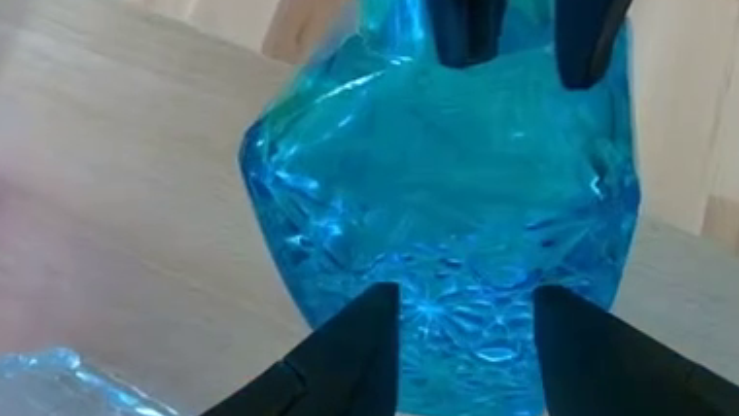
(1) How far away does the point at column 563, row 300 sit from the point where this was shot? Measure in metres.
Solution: Maybe 0.096 m.
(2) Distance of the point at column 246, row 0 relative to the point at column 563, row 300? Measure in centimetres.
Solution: Approximately 31.8 cm.
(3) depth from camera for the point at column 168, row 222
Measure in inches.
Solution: Approximately 7.9 in.
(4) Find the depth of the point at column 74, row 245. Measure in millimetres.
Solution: Somewhere near 200 mm.
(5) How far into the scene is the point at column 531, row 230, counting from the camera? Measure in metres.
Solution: Roughly 0.102 m.
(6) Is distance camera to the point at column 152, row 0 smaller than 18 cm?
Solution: No.
